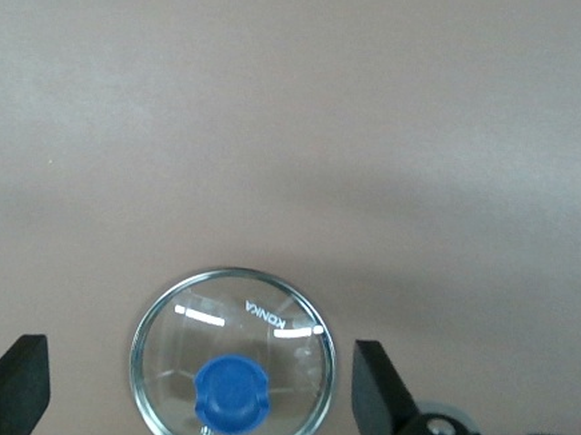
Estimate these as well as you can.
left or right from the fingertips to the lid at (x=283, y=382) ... Right
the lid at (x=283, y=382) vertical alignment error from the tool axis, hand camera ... Down by 13.9 centimetres
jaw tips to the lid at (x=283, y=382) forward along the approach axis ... 26.3 centimetres
